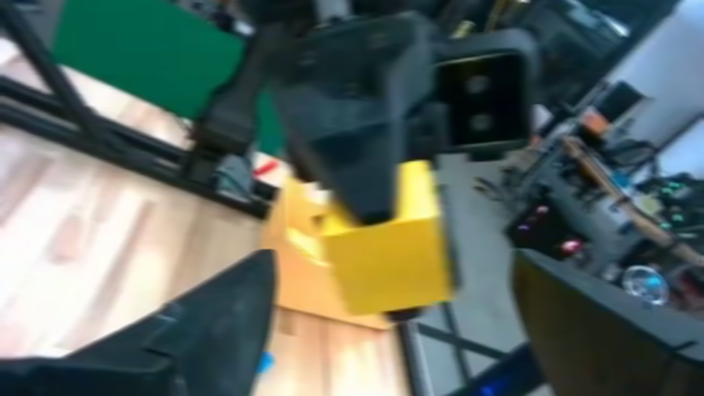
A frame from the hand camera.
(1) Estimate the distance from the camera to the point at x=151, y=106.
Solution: It's roughly 0.75 meters from the lens.
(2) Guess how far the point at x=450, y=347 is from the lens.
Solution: 2.12 meters.
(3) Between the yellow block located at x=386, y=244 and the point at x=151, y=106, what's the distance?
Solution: Somewhere around 0.76 meters.
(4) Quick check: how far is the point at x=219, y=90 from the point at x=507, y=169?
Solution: They're about 4.71 meters apart.
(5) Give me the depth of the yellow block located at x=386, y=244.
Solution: Approximately 0.11 meters.
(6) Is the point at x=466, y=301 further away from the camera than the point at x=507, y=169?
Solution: nope
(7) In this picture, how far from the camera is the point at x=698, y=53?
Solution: 4.27 meters, roughly.
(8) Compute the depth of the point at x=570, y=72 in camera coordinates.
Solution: About 4.77 meters.
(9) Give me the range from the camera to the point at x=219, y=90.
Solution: Roughly 0.58 meters from the viewpoint.
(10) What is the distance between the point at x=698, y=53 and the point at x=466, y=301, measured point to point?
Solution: approx 4.04 meters
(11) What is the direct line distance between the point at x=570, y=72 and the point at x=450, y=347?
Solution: approx 4.01 meters
